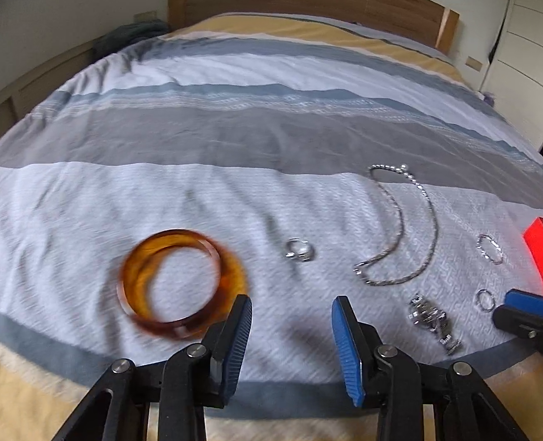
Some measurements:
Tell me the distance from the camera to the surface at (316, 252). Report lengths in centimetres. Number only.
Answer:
17.6
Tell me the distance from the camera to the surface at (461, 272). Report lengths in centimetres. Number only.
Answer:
16.6
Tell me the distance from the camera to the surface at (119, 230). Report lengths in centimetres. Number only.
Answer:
17.4
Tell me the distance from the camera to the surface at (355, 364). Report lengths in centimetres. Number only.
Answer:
6.9
